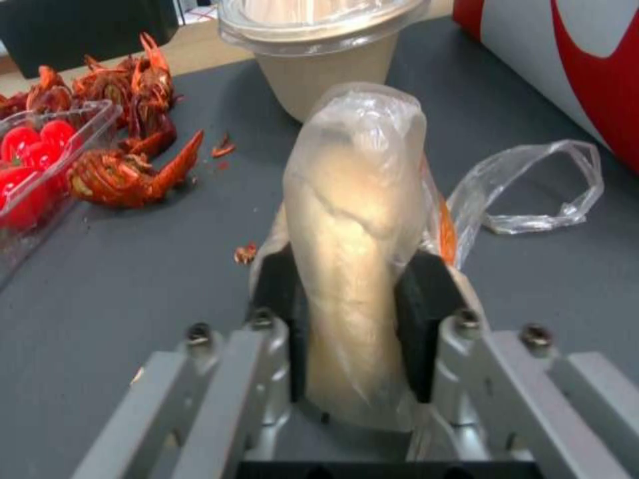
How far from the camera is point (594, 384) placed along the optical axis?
6.3cm

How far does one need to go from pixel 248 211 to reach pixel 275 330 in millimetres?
121

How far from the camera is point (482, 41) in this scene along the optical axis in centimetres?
28.0

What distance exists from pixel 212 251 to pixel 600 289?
0.569ft

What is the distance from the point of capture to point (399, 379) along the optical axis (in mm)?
95

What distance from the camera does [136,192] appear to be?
0.650 feet

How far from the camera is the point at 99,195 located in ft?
0.649

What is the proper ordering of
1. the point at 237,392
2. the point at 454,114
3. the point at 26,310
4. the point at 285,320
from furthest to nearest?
1. the point at 454,114
2. the point at 26,310
3. the point at 285,320
4. the point at 237,392

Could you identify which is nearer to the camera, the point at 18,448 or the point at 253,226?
the point at 18,448

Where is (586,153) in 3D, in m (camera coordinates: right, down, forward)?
(0.139, -0.035, 0.167)

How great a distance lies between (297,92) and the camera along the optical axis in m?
0.212

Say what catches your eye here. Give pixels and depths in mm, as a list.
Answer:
- dark mat (134, 320): 152 mm
- wrapped bun (357, 232): 94 mm
- wrap (533, 186): 158 mm

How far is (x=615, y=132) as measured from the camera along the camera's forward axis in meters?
0.161

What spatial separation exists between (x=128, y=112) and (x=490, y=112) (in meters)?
0.291

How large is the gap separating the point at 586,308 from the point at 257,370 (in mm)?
118

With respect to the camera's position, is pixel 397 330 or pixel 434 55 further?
pixel 434 55

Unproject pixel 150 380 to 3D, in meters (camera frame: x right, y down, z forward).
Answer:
(-0.036, 0.022, 0.068)

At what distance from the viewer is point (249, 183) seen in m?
0.214
